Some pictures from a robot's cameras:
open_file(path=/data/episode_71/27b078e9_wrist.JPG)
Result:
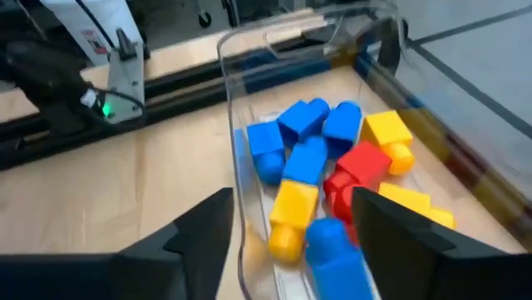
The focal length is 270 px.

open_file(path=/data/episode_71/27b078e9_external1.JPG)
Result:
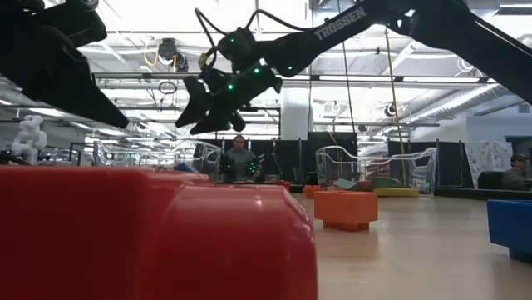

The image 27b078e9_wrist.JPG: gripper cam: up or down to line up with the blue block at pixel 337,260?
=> down
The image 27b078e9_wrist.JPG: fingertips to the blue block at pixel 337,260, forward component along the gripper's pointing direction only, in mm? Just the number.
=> 37
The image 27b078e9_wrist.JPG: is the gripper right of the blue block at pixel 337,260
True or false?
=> False.
